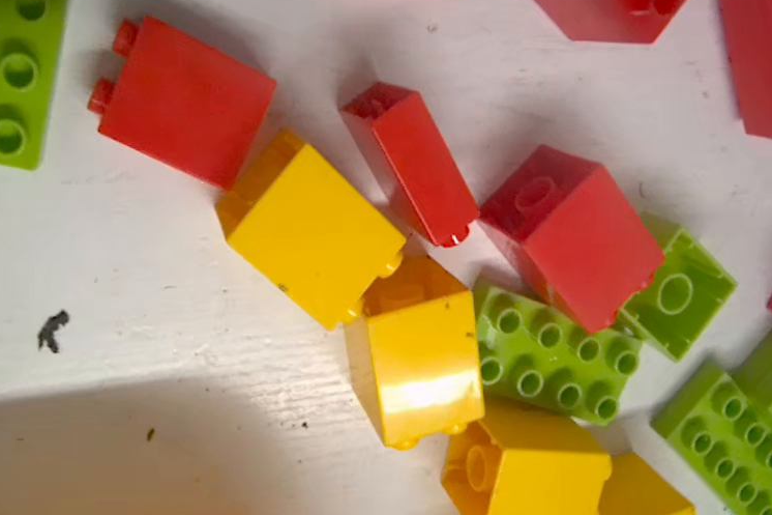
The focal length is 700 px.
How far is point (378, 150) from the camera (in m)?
0.19
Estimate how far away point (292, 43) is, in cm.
20.4
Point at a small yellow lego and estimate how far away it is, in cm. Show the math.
Position in the image: (301, 224)
Endpoints: (269, 279), (351, 184)
Size in pixels = sqrt((351 - 269)**2 + (279 - 184)**2) = 125 px
Actual size ~ 3.2 cm
Depth = focal length * actual size / size in pixels = 700 * 3.2 / 125 = 17.9 cm
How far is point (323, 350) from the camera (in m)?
0.22
